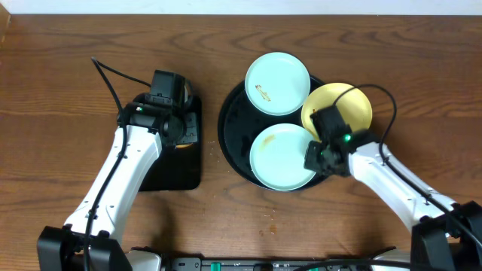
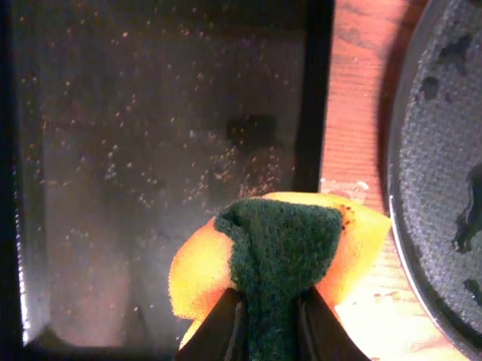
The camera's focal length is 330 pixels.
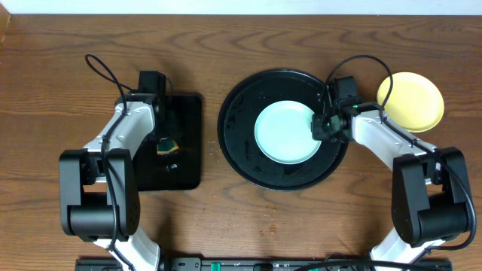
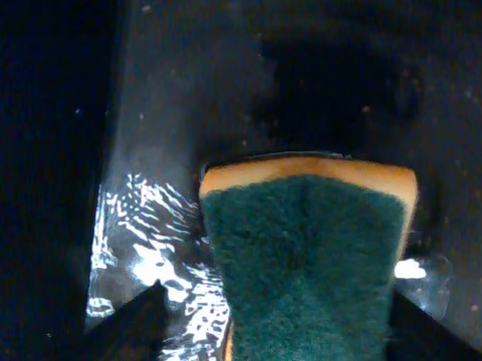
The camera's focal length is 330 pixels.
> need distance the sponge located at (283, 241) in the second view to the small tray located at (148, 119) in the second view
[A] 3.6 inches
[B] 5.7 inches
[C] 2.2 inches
[B]
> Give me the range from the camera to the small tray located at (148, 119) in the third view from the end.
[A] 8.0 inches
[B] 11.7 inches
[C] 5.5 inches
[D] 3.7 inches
[A]
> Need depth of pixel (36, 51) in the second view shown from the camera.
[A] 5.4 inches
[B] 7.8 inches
[B]
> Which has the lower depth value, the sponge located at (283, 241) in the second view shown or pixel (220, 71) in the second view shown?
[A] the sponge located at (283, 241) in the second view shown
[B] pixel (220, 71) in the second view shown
[A]
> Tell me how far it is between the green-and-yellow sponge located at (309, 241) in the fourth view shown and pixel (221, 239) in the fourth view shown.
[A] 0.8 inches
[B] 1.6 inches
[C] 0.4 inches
[A]
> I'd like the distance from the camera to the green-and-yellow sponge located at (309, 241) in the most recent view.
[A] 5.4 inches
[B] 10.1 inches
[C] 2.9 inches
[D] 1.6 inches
[C]
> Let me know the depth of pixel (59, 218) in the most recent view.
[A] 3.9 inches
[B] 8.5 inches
[A]
